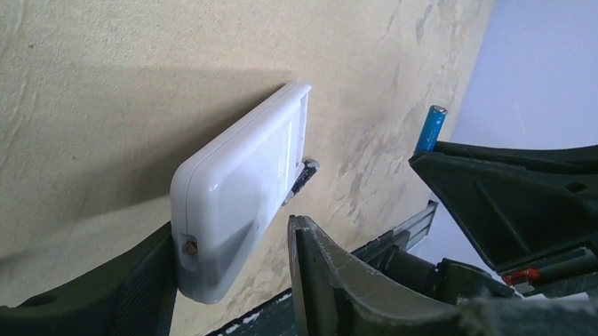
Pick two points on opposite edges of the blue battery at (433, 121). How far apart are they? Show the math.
True span ≈ 2.9 cm
Endpoints: (423, 151), (439, 106)
Span in the image = √((439 − 423)² + (151 − 106)²) = 48 px
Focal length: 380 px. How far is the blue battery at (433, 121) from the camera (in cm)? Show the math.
Distance = focal length × true span ÷ span in the image = 380 × 2.9 ÷ 48 = 23.0 cm
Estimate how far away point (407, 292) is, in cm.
8.0
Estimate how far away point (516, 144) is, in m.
0.67
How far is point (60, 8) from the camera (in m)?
0.12
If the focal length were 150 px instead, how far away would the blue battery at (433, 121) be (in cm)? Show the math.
Distance = focal length × true span ÷ span in the image = 150 × 2.9 ÷ 48 = 9.1 cm
